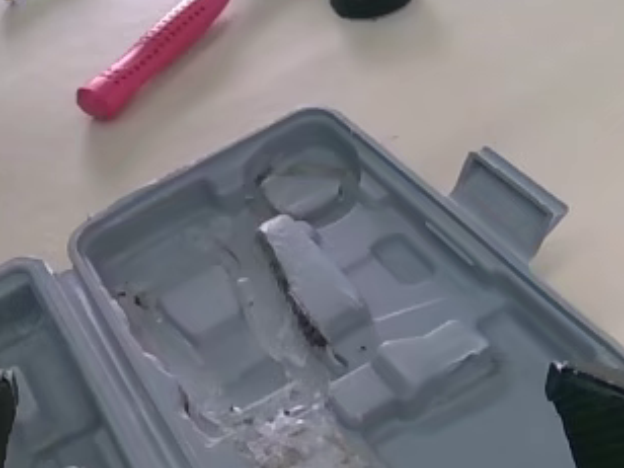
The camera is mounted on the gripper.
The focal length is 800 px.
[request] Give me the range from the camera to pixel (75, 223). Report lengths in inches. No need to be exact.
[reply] 13
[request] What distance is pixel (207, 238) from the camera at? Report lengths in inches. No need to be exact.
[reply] 12
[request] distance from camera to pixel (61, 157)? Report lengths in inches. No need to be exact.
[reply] 15
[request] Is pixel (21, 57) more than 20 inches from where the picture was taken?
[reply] No.
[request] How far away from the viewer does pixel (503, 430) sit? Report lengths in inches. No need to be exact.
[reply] 9
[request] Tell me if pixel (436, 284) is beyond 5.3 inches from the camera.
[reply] Yes.
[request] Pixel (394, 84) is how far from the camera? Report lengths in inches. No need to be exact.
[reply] 15
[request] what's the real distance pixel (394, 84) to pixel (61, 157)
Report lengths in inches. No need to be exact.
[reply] 6
